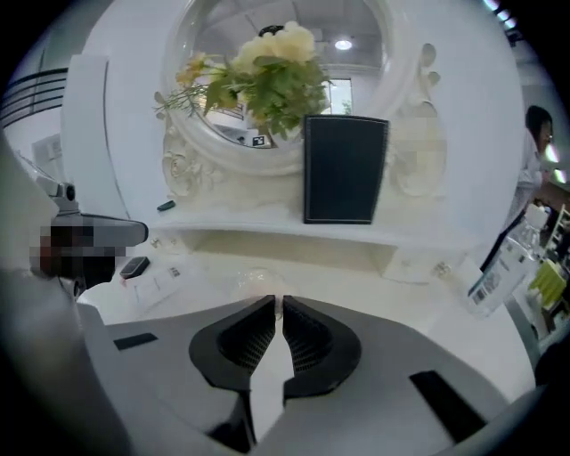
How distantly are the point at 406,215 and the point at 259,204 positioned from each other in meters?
0.25

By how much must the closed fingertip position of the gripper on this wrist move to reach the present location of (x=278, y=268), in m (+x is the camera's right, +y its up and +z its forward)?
(0.000, -0.012, 0.118)

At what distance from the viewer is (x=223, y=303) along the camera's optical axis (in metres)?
0.17

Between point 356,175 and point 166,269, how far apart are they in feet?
1.22

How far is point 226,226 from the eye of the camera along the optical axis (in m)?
0.19

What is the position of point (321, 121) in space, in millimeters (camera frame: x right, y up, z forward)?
(37, 102, 103)

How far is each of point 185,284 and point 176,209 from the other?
0.20 m

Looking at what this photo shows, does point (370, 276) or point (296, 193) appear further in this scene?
point (296, 193)

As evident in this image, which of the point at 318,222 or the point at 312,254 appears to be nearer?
the point at 318,222

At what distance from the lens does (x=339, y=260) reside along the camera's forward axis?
0.23 m

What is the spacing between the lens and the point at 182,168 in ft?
0.87

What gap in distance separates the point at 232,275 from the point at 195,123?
321mm

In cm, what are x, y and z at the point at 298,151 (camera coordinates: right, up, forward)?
(2.7, 13.0, 20.3)

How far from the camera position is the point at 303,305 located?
0.09 m

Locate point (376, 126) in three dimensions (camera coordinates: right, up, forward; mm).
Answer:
(90, 99, 94)

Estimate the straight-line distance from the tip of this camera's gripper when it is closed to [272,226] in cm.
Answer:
8.9

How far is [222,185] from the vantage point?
0.28m

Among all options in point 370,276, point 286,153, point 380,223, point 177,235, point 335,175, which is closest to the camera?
point 335,175

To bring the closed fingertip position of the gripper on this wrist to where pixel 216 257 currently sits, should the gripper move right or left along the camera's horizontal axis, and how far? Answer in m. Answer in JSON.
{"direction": "left", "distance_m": 0.129}

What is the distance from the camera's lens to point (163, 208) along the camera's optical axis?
0.960 ft

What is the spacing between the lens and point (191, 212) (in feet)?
0.84

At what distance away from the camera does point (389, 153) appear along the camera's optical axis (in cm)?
17.2

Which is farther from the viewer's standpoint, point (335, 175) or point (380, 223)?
point (380, 223)

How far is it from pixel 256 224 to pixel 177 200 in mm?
321

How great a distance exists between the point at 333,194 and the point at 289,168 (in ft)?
0.39

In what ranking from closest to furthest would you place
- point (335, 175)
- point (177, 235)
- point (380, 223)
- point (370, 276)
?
point (335, 175) → point (380, 223) → point (370, 276) → point (177, 235)

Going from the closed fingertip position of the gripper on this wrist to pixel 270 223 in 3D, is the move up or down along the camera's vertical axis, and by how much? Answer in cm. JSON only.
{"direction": "up", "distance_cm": 6.3}
